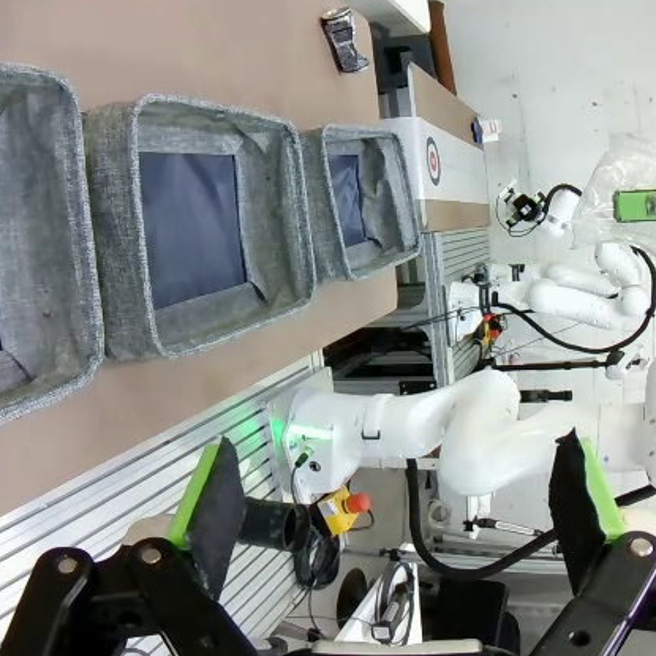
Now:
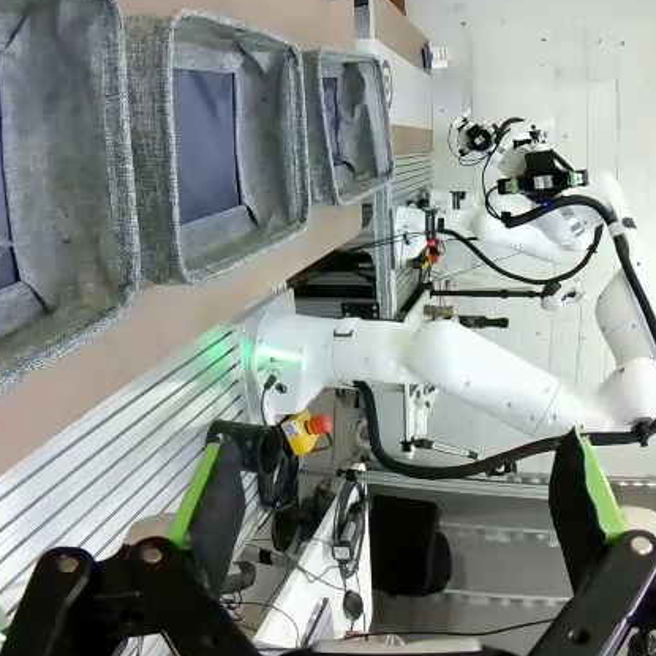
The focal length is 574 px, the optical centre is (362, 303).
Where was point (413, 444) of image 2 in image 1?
[476, 524]
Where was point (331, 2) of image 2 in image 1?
[348, 80]
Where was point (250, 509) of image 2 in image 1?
[285, 588]
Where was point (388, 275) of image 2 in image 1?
[444, 352]
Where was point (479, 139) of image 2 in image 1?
[526, 209]
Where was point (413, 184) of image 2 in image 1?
[468, 259]
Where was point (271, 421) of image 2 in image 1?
[306, 499]
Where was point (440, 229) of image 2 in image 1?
[494, 303]
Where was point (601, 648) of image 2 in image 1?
on the gripper
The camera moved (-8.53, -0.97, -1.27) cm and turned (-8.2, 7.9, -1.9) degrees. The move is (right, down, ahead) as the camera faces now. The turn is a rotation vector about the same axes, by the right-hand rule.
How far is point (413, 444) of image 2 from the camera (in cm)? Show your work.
In image 1: (476, 524)
Lens distortion: too large to triangulate
Depth ≈ 228.4 cm
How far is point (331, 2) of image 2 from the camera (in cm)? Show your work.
In image 1: (348, 80)
Lens distortion: too large to triangulate
Depth ≈ 91.3 cm
